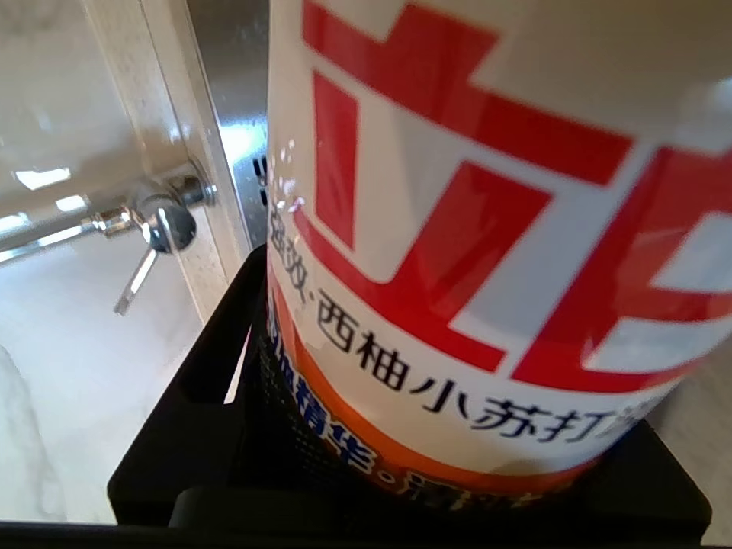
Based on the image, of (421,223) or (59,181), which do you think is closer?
(421,223)

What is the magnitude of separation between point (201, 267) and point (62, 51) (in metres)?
0.262

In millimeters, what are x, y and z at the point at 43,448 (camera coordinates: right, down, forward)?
(-411, 222, 598)

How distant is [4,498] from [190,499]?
2.446 ft

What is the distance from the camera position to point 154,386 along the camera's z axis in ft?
2.090

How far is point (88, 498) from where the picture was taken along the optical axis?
668 millimetres

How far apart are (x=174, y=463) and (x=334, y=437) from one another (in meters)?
0.023

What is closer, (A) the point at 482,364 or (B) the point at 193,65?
(A) the point at 482,364

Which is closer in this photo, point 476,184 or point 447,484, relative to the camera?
point 476,184

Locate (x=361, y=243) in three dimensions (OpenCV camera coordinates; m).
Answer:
(-0.001, -0.003, 0.052)

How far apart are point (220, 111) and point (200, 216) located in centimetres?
15.7

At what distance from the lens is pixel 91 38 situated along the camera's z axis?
43.2 cm

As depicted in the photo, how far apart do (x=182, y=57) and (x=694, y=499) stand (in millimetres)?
449

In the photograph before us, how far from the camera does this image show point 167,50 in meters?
0.432

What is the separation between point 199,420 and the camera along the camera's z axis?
7.6 centimetres

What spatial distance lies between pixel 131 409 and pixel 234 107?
0.443 m

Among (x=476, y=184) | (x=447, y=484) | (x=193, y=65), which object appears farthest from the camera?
(x=193, y=65)

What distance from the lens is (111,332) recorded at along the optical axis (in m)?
0.579

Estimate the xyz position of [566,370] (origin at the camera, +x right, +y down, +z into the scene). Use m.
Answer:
(0.021, 0.010, 0.053)

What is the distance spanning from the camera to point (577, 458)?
0.065 meters

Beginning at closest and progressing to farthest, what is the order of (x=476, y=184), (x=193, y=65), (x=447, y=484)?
(x=476, y=184)
(x=447, y=484)
(x=193, y=65)

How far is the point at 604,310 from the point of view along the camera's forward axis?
5.0 centimetres

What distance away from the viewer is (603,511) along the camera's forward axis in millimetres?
70
